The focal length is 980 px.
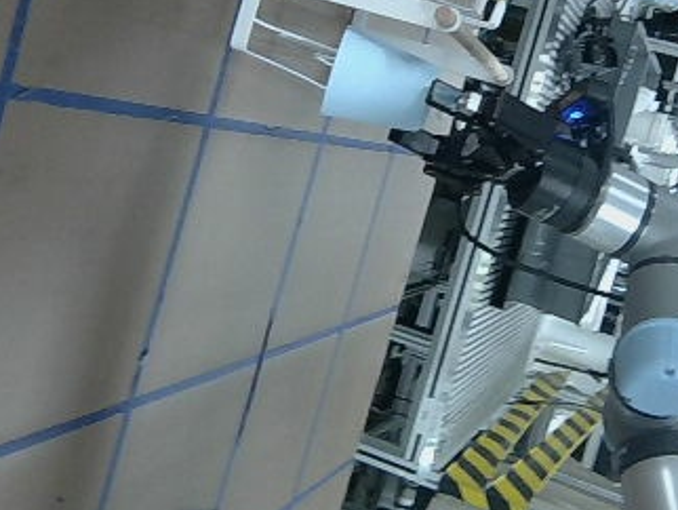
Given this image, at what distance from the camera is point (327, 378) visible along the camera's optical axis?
4.220 ft

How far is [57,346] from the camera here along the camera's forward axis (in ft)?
2.344

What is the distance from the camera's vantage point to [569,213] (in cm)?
78.6

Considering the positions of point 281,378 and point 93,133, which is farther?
point 281,378

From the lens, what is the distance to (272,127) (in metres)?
0.910

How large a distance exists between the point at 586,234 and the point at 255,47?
0.321 m

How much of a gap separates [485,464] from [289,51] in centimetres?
161.6

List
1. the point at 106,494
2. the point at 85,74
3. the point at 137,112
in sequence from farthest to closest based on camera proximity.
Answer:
1. the point at 106,494
2. the point at 137,112
3. the point at 85,74

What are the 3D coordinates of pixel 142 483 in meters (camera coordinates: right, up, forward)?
(-0.171, -0.199, 0.900)

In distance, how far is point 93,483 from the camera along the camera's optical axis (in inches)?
32.33

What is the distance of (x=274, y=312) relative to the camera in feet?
3.474

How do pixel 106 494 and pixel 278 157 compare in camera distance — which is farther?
pixel 278 157

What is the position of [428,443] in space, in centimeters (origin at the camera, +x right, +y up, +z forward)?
(19.4, -40.5, 213.3)

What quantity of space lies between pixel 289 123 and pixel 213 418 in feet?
0.991

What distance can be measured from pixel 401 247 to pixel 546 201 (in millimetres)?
654

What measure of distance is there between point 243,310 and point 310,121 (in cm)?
19.9

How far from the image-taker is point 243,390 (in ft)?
3.435

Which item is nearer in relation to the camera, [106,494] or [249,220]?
[106,494]

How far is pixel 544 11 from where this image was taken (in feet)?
6.495

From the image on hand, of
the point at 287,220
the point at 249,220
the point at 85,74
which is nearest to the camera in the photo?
the point at 85,74

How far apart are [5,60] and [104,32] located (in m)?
0.088

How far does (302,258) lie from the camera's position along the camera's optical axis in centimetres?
108.0

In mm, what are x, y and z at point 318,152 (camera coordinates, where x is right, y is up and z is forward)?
(-21, 108, 1031)
